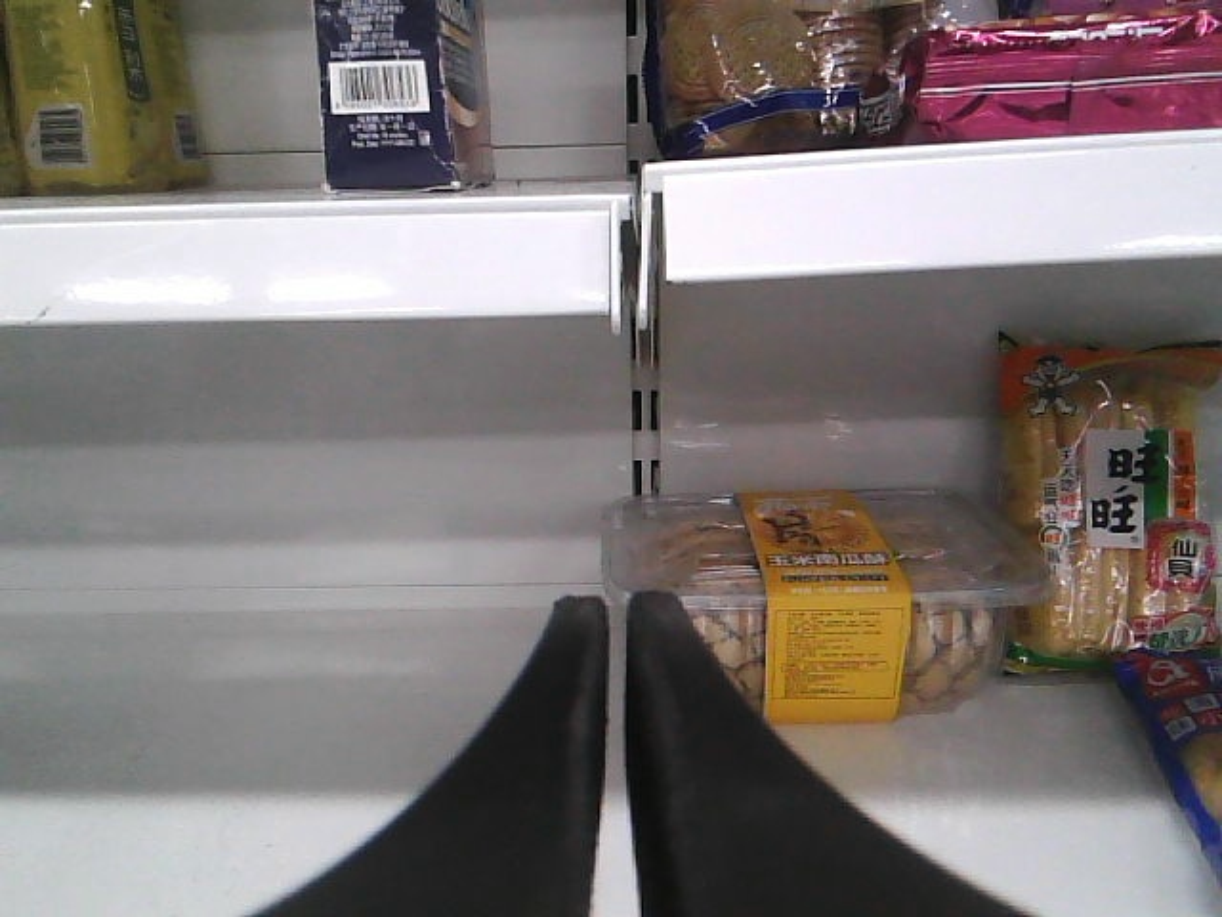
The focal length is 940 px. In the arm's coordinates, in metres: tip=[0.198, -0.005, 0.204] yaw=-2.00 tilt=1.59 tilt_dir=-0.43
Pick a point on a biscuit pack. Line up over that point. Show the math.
Biscuit pack: at (401, 65)
Where the gripper would land: below the image
Error right in the image ≈ -0.063 m
Error up in the image ≈ 0.217 m
Image right, in the arm's axes = (cos(yaw), sin(yaw)) = (cos(-2.00), sin(-2.00)) = (-0.416, -0.909)
Image up, in the arm's axes = (-sin(yaw), cos(yaw)) = (0.909, -0.416)
Move = error right × image right + error up × image up = -0.063 × (-0.416, -0.909) + 0.217 × (0.909, -0.416) = (0.223, -0.033) m
New position = tip + move = (0.198, -0.005) + (0.223, -0.033) = (0.421, -0.038) m
Length of the move = √(0.223² + (-0.033)²) = 0.225 m
Already lined up (within 0.02 m)? 0.225 ≥ 0.02, so no
